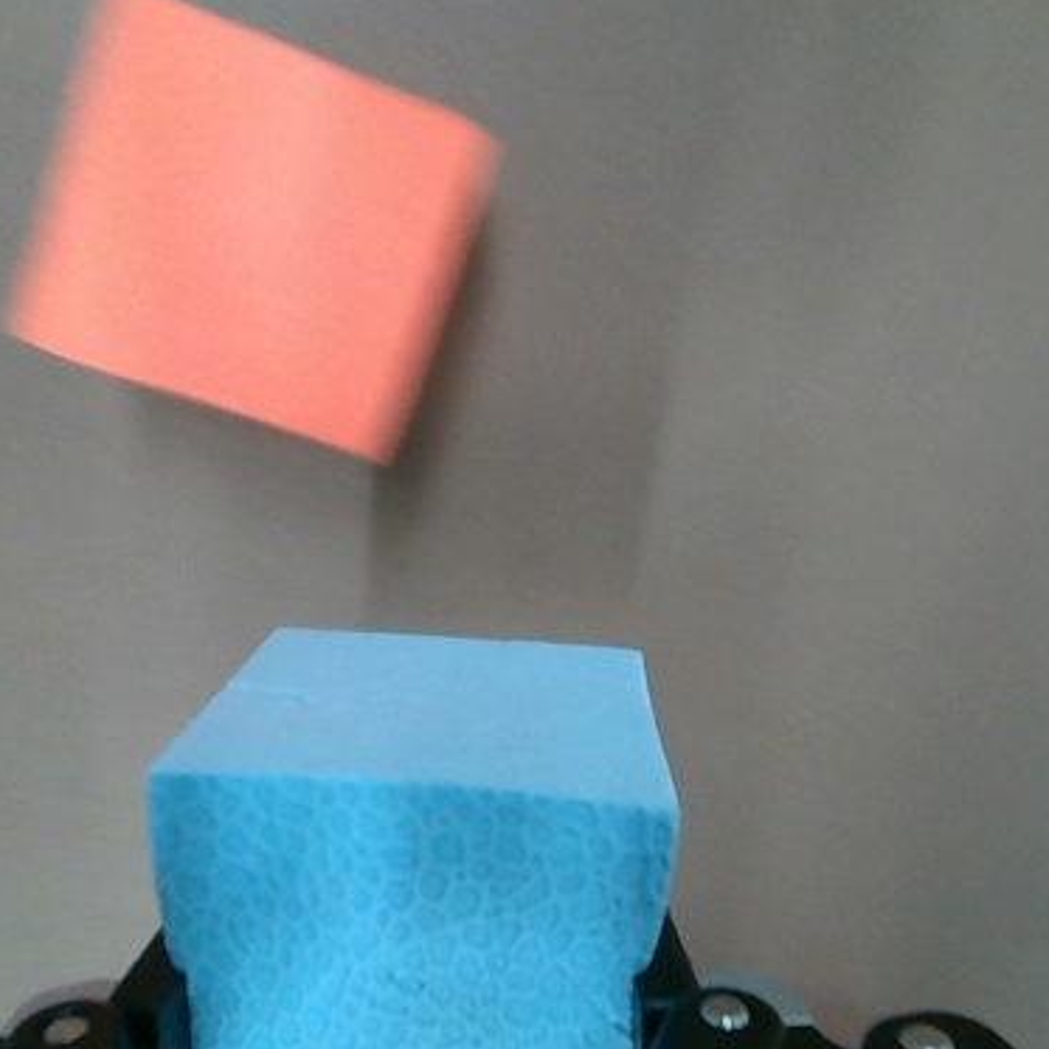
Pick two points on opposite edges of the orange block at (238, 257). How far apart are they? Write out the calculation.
Actual size ≈ 5.9 cm
Opposite edges: (192, 397), (307, 53)
Size in pixels = √((307 - 192)² + (397 - 53)²) = 363 px
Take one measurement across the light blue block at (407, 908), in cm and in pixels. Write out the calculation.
Actual size ≈ 5.7 cm
Opposite edges: (164, 908), (665, 908)
Size in pixels = 665 - 164 = 501 px
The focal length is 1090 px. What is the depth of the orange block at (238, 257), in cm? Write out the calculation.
Depth = focal length · actual size / size in pixels = 1090 · 5.9 / 363 = 17.7 cm
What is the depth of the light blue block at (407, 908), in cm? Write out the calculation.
Depth = focal length · actual size / size in pixels = 1090 · 5.7 / 501 = 12.4 cm
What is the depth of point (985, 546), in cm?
26.4
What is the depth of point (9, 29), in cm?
21.9
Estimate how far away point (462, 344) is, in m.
0.241
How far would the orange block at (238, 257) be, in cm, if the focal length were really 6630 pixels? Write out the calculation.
Depth = focal length · actual size / size in pixels = 6630 · 5.9 / 363 = 107.8 cm
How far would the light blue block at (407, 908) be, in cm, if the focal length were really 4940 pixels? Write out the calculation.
Depth = focal length · actual size / size in pixels = 4940 · 5.7 / 501 = 56.2 cm
